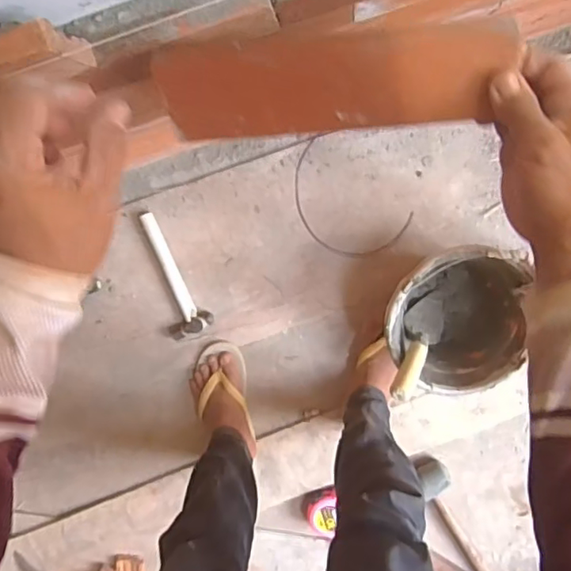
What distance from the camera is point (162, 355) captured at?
45.42 inches

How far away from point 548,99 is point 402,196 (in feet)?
2.284

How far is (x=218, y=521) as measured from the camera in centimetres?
90.0

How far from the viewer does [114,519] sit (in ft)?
4.017

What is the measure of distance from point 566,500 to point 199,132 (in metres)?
0.348

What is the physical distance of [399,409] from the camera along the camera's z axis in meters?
1.130

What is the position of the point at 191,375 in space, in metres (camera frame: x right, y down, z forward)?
(-0.189, 0.181, 1.143)

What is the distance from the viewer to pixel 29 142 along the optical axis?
0.265m

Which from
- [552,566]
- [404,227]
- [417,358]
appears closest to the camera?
[552,566]

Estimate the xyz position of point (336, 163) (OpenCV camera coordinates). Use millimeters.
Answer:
(96, -231, 1037)

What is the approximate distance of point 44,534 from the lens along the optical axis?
1.262 meters

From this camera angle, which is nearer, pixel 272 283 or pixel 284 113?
pixel 284 113

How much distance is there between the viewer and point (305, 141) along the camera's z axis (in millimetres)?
1031

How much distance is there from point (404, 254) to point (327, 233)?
15.3 cm

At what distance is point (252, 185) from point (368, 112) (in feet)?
2.321

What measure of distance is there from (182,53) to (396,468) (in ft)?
2.191

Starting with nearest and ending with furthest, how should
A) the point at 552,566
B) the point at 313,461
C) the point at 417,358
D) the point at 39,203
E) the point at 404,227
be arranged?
the point at 39,203, the point at 552,566, the point at 417,358, the point at 404,227, the point at 313,461

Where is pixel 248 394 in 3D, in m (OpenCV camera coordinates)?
(-0.075, 0.222, 1.151)

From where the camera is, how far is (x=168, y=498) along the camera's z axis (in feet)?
3.941

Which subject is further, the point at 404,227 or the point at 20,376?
the point at 404,227

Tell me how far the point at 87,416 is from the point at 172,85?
1.024 metres

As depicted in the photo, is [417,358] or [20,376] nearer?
[20,376]

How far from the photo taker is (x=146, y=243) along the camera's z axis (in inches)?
43.69
